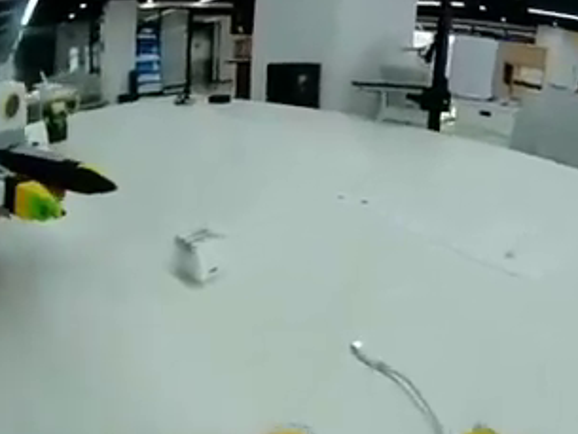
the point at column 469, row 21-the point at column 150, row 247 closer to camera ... The point at column 150, row 247.
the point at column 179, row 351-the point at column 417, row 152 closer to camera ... The point at column 179, row 351.
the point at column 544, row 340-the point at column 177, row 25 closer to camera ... The point at column 544, row 340.
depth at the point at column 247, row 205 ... 52.1cm.
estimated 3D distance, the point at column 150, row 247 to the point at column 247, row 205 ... 15.1cm.
